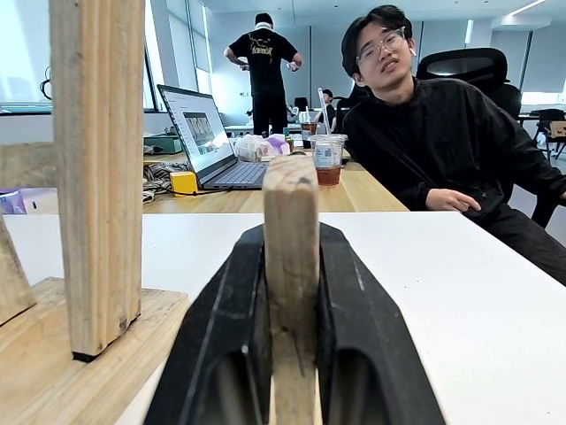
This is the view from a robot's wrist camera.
Query: the spot at pixel <553, 375> further than 7cm from cam
Result: yes
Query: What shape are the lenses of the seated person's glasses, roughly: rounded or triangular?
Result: Rounded
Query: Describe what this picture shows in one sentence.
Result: A black gripper holds a piece of wood above a white table in an office, with a wooden structure on the left, an open laptop and a drink behind, and a person in black sitting on the right while another stands in the background.
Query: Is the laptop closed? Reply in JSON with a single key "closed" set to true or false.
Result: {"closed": false}
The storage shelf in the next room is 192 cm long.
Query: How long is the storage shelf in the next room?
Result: 192 cm
Query: What's the depth of the wooden bar at <291, 220> in this frame? A rough figure will do.
Result: 6cm
